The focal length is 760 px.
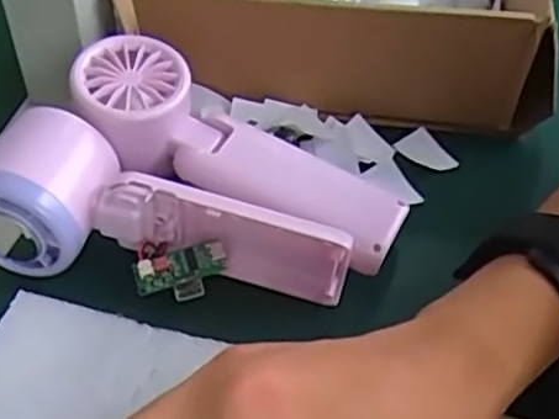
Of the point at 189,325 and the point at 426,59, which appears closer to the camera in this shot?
the point at 189,325

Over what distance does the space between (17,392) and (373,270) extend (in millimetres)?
153

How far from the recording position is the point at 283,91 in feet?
1.331

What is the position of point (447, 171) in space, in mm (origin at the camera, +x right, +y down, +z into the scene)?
(86, -19, 391)

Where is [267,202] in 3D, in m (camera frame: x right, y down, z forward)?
(-0.006, -0.003, 0.342)

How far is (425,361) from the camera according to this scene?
239mm

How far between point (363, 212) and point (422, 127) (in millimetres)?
88

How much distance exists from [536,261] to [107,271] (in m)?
0.177

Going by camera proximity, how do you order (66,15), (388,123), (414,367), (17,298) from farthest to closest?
(388,123) > (66,15) > (17,298) > (414,367)

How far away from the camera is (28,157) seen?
1.123 feet

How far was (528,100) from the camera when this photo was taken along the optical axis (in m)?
0.390

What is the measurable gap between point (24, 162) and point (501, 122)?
0.240m

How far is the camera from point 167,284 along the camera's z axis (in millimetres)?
325

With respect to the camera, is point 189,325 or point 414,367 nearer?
point 414,367

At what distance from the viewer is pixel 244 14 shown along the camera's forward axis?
1.205 feet

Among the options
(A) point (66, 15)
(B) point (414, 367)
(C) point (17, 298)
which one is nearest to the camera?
(B) point (414, 367)

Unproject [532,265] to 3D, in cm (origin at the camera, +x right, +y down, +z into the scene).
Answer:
(8.9, 2.0, 26.8)

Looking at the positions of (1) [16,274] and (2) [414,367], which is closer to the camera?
(2) [414,367]

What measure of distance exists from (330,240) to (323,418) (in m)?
0.105

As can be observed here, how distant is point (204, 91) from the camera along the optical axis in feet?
1.337

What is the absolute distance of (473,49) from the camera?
36.9 cm

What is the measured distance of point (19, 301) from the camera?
1.034ft

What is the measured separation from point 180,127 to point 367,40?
10.0 centimetres
